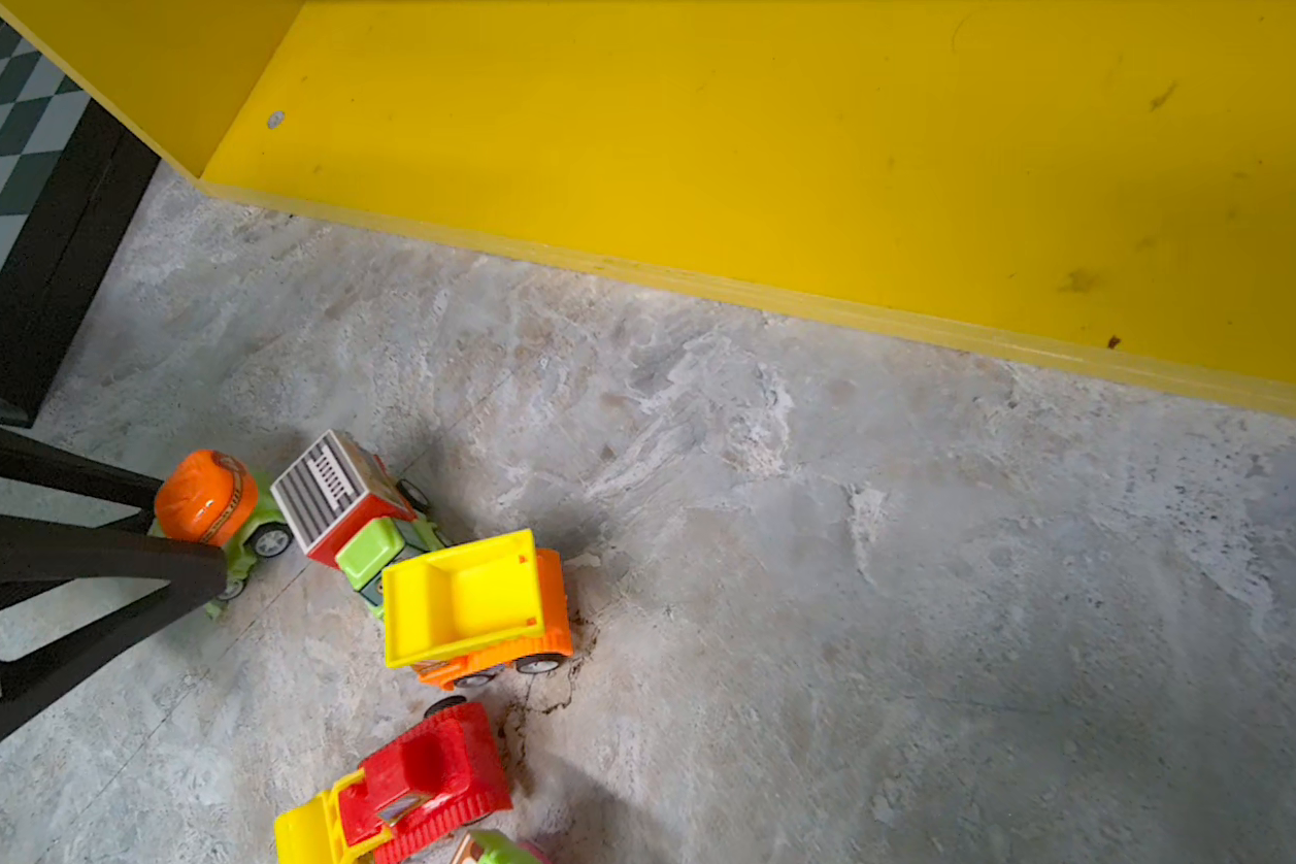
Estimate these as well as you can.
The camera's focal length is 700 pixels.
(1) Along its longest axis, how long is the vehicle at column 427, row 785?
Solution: 6.9 centimeters
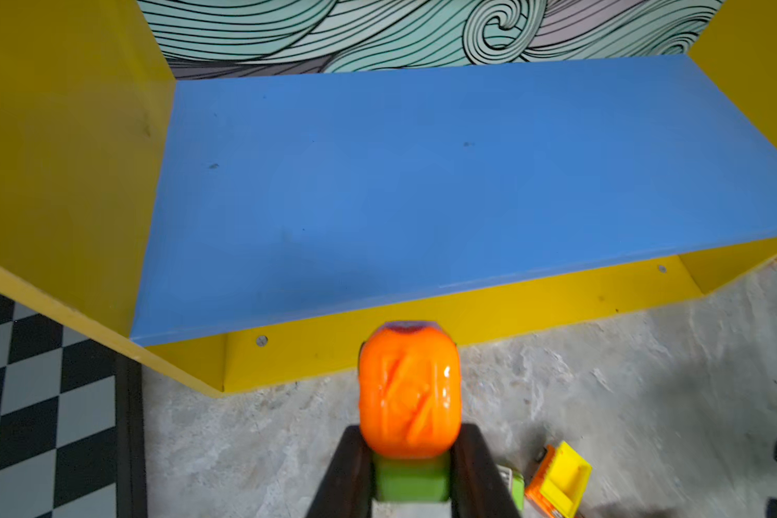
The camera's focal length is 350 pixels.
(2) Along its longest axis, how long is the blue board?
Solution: 47.9 centimeters
